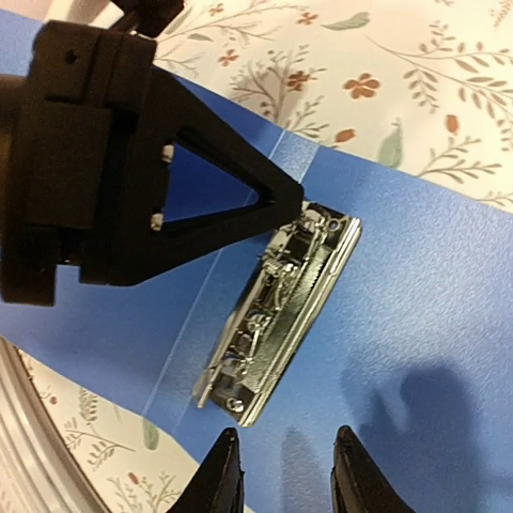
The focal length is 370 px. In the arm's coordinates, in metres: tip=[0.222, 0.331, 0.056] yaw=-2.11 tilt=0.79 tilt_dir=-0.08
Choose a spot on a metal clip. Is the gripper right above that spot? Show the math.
Metal clip: pixel (302, 262)
Spot straight below the gripper: (332, 415)
Gap right in the picture ≈ -0.011 m
Gap up in the picture ≈ 0.063 m
Picture right, in the arm's axes = (cos(yaw), sin(yaw)) = (cos(-2.11), sin(-2.11)) = (-0.513, -0.858)
Picture up, in the arm's axes = (-sin(yaw), cos(yaw)) = (0.858, -0.513)
Move = gap right · picture right + gap up · picture up = -0.011 · (-0.513, -0.858) + 0.063 · (0.858, -0.513) = (0.060, -0.023) m
Goal = tip + move = (0.222, 0.331) + (0.060, -0.023) = (0.282, 0.308) m
Length of the move = √(0.060² + (-0.023)²) = 0.064 m
Lined up (within 0.02 m)? 0.064 ≥ 0.02, so no
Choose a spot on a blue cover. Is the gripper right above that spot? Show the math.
Blue cover: pixel (462, 342)
Spot straight below the gripper: (332, 415)
Gap right in the picture ≈ 0.051 m
Gap up in the picture ≈ 0.026 m
Picture right, in the arm's axes = (cos(yaw), sin(yaw)) = (cos(-2.11), sin(-2.11)) = (-0.513, -0.858)
Picture up, in the arm's axes = (-sin(yaw), cos(yaw)) = (0.858, -0.513)
Move = gap right · picture right + gap up · picture up = 0.051 · (-0.513, -0.858) + 0.026 · (0.858, -0.513) = (-0.004, -0.057) m
Goal = tip + move = (0.222, 0.331) + (-0.004, -0.057) = (0.218, 0.274) m
Length of the move = √((-0.004)² + (-0.057)²) = 0.057 m
Lined up (within 0.02 m)? 0.057 ≥ 0.02, so no
